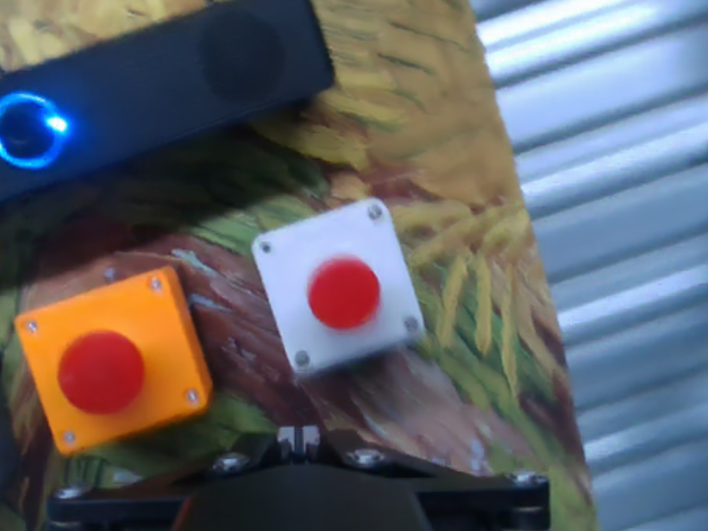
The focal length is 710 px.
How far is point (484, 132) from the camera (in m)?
0.412
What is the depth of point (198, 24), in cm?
34.5
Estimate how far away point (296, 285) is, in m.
0.346
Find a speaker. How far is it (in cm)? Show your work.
Pixel: (229, 63)
Edges: (34, 68), (72, 177)
Apparent size = sqrt((72 - 34)**2 + (177 - 68)**2) = 115 px
Actual size ~ 5.5 cm
Distance = focal length * actual size / apparent size = 710 * 5.5 / 115 = 34.0 cm
